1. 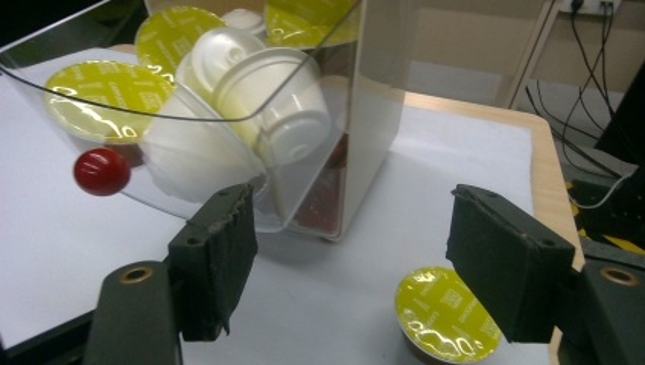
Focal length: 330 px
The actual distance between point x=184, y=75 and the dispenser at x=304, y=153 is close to 6.6 cm.
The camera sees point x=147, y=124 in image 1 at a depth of 11.6 cm.
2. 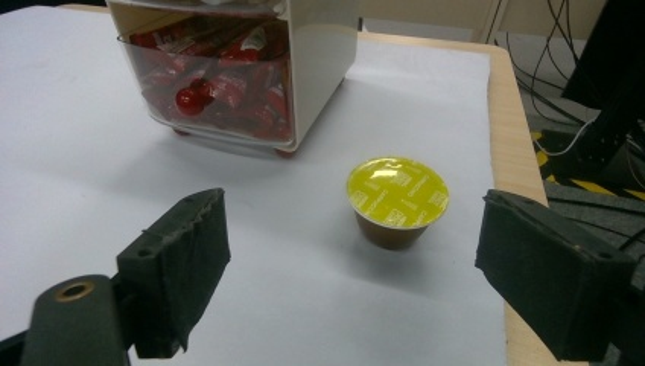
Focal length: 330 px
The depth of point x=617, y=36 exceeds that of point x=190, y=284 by 103.5 cm.
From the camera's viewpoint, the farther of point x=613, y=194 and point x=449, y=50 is point x=613, y=194.
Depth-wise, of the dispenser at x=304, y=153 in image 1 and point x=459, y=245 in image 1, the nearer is point x=459, y=245 in image 1.
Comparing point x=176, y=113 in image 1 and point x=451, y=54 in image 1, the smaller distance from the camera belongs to point x=176, y=113 in image 1.
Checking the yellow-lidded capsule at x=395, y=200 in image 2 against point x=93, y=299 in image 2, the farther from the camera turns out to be the yellow-lidded capsule at x=395, y=200 in image 2.
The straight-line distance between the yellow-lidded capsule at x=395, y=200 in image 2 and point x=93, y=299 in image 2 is 13.4 cm.
